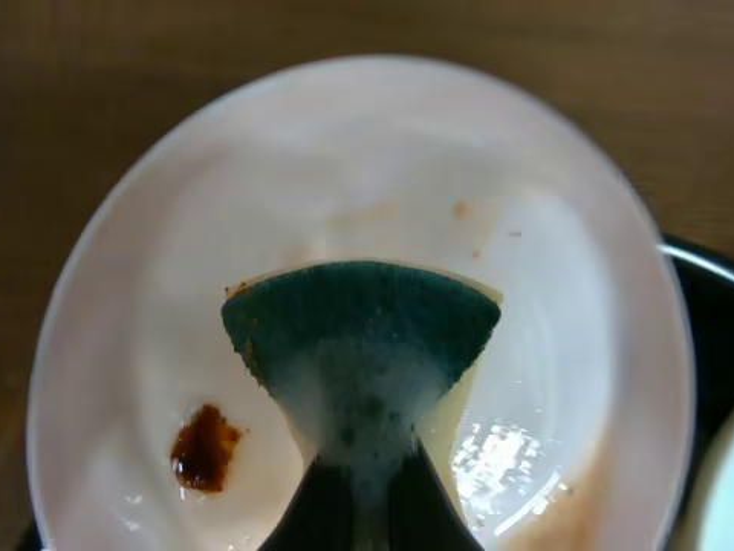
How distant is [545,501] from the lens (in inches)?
6.40

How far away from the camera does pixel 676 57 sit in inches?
9.22

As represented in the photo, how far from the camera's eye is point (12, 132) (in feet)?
0.556

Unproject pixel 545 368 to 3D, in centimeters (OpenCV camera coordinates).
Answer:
(6.1, 3.2, 16.9)

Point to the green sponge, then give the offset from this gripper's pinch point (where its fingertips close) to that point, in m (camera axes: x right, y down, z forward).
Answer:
(360, 329), offset (-0.002, -0.025, -0.013)

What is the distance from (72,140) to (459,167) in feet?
0.435

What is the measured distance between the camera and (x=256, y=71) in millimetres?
191

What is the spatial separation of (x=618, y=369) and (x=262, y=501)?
0.125m

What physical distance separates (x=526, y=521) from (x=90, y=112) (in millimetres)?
204

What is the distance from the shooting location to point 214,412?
0.153m

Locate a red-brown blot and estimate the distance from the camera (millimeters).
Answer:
[204,447], 151 millimeters

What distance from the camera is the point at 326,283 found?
0.273 feet

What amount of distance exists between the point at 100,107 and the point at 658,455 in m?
0.225

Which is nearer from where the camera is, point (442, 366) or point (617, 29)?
point (442, 366)

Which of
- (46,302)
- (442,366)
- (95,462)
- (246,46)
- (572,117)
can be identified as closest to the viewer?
(442,366)

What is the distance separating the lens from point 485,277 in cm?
16.2

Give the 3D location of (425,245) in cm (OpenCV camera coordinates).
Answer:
(1.9, -0.9, 15.8)

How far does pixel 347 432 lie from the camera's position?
79 millimetres

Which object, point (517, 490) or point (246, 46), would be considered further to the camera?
point (246, 46)

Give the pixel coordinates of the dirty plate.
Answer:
(191,260)
